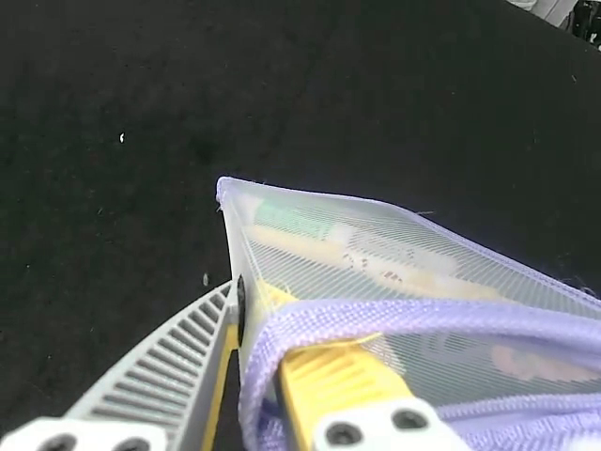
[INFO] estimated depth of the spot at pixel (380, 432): 0.071 metres
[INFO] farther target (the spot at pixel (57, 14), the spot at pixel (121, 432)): the spot at pixel (57, 14)
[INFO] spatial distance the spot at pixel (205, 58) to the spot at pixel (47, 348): 0.221 metres
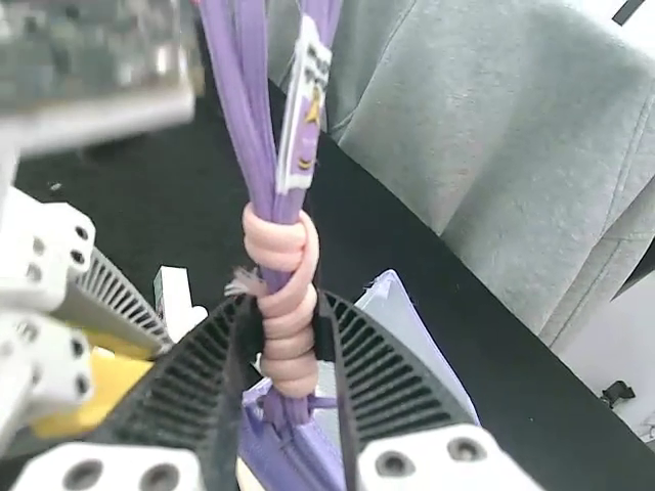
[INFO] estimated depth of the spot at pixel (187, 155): 0.406 metres
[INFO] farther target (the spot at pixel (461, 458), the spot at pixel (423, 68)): the spot at pixel (423, 68)
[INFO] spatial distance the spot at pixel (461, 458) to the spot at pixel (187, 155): 0.374 metres
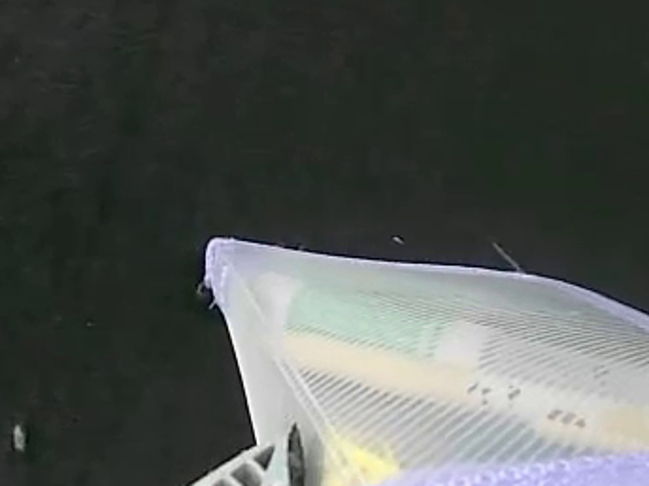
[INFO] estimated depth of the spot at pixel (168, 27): 0.325 metres
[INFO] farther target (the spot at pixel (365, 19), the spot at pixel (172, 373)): the spot at pixel (365, 19)
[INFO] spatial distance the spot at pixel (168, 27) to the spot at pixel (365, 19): 0.072 metres
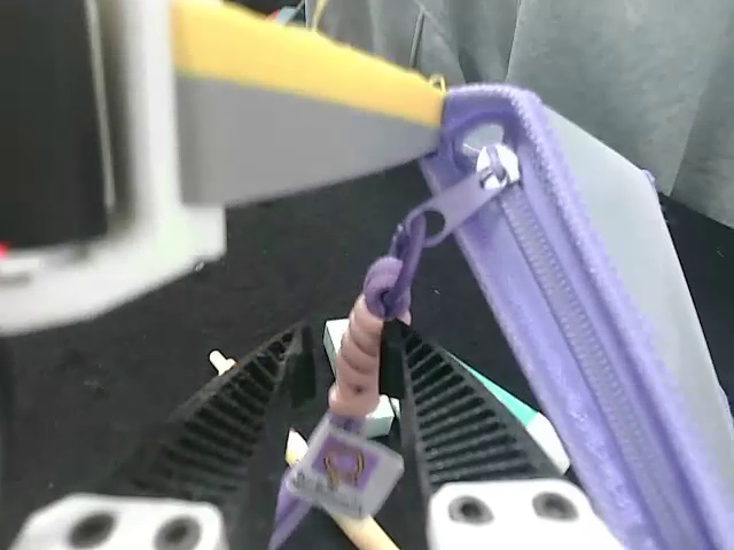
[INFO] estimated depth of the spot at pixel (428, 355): 0.114 metres
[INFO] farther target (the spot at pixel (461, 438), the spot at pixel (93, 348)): the spot at pixel (93, 348)
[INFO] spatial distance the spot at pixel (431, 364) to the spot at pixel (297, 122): 0.063 metres
